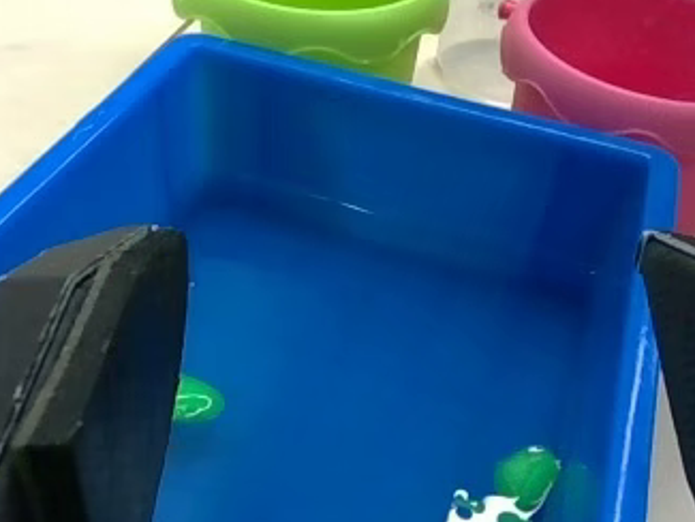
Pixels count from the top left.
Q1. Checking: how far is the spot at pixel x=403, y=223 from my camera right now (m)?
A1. Somewhere near 0.311 meters.

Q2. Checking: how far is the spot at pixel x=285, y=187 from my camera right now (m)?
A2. Somewhere near 0.319 meters.

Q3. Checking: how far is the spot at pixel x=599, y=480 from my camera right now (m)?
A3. Somewhere near 0.180 meters.

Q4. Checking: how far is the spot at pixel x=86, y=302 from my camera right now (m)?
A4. Somewhere near 0.070 meters.

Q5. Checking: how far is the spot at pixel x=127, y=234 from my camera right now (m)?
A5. Somewhere near 0.084 meters.

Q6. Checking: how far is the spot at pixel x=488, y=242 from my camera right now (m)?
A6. Somewhere near 0.302 meters.

